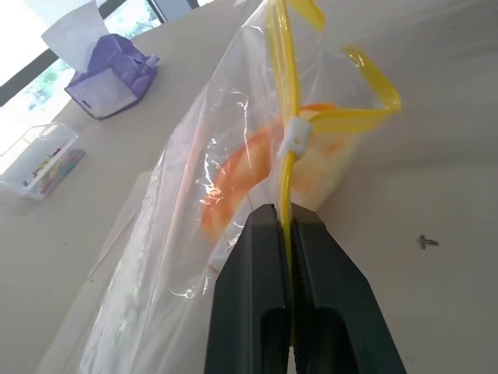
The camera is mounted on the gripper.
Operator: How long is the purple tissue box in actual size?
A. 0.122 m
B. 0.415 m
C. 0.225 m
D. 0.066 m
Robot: A
